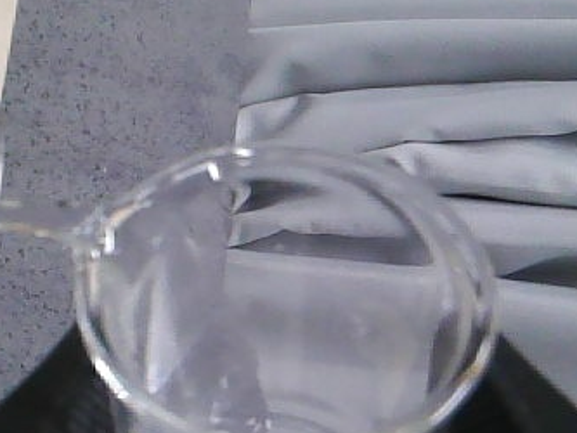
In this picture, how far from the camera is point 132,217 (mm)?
106 millimeters
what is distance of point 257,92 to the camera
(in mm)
669 millimeters
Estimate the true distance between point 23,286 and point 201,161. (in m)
0.308 meters
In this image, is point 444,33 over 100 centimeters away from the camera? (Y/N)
N
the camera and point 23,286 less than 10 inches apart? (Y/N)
N
